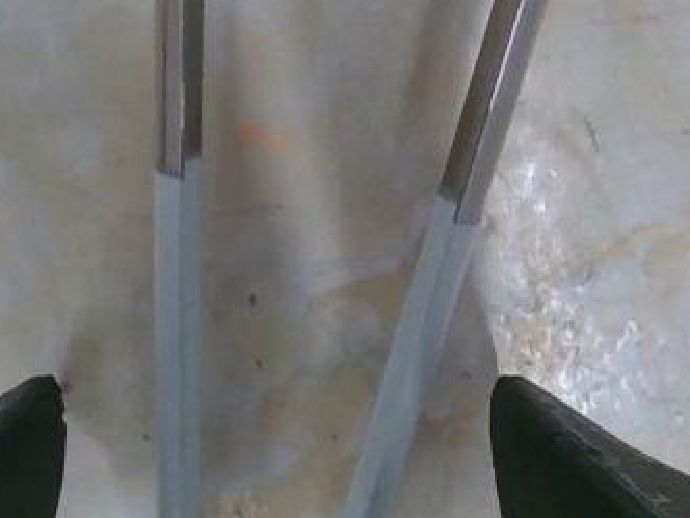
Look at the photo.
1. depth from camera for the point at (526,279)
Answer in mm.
Close to 153 millimeters.
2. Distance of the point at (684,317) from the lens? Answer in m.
The point at (684,317) sits about 0.156 meters away.
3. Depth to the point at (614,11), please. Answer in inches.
About 5.7 inches from the camera.
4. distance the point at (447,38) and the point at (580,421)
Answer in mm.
It comes to 63 millimeters.
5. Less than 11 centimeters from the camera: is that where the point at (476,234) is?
no
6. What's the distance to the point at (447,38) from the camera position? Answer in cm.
I'd say 14.4 centimeters.
